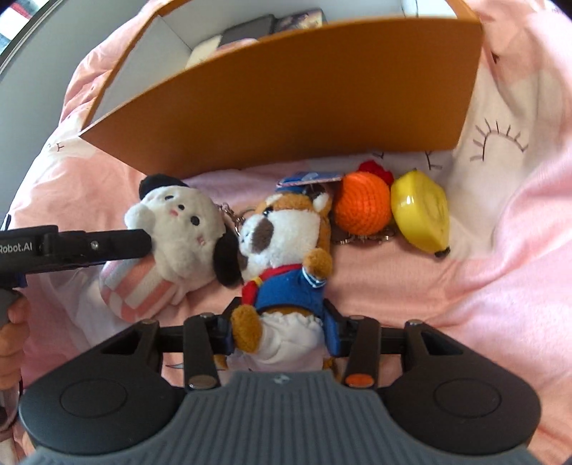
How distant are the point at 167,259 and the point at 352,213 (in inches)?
4.89

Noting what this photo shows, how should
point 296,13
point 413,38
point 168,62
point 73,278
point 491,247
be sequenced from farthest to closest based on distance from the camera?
point 168,62 > point 296,13 > point 73,278 > point 491,247 > point 413,38

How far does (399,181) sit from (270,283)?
10.6 centimetres

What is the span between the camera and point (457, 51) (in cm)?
8.3

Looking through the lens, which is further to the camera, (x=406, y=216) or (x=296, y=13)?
(x=296, y=13)

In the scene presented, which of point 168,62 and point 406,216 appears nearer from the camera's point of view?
point 406,216

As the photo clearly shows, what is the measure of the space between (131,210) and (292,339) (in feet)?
0.455

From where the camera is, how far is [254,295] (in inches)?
5.38

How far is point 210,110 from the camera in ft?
0.509

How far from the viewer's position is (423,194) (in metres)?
0.152

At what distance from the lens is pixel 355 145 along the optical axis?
18.5cm

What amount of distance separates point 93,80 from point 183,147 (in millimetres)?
454

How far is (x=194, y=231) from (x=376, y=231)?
123 mm

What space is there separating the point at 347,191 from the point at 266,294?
8.2 centimetres

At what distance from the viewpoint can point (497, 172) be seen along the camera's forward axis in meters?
0.152

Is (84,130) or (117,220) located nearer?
(84,130)

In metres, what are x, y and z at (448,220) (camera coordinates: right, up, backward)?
(0.119, 0.015, -0.165)

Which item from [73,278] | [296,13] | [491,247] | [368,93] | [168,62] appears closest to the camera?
[368,93]

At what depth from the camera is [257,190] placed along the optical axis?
223mm

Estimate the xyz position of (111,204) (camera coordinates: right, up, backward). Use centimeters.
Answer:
(-20.3, 4.4, -27.2)

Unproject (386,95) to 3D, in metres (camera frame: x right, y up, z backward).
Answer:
(0.059, 0.083, -0.128)

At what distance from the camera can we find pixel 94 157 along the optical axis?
0.289 m

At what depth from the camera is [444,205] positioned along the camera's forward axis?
0.542ft
